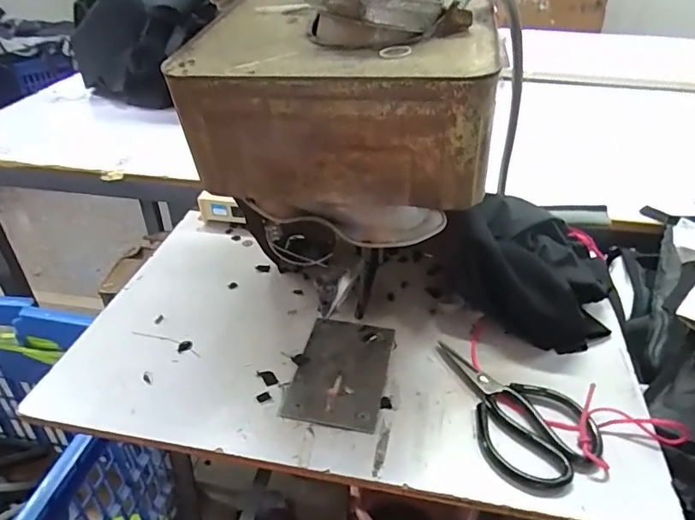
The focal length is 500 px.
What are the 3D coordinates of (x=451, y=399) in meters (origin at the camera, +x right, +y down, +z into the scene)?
(0.105, 0.141, 0.507)

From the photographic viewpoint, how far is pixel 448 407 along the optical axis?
1.635 ft

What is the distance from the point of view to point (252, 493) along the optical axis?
1112 mm

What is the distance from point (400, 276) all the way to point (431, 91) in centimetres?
39.0

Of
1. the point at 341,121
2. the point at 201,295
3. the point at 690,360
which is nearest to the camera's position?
the point at 341,121

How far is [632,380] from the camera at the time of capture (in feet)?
1.70

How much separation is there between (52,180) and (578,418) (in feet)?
2.79

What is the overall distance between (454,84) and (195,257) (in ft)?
1.57

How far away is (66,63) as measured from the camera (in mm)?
2366

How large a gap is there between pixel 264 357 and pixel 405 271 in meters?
0.24

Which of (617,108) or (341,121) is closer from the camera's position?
(341,121)

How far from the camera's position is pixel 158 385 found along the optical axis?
20.68 inches

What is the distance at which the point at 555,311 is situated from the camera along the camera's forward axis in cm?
54.7

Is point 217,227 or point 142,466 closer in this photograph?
point 217,227

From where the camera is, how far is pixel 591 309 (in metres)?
0.61

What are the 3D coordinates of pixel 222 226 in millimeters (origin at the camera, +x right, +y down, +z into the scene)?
(-190, -51, 766)

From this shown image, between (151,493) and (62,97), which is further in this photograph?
(62,97)

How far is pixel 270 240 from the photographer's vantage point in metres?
0.67

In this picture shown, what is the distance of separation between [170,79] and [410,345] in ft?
1.21

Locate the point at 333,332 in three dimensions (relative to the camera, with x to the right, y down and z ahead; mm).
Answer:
(-16, 84, 583)

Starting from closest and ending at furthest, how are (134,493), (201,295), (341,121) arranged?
(341,121)
(201,295)
(134,493)

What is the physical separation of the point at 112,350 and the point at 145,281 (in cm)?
11.5

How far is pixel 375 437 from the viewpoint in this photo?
47.1 centimetres
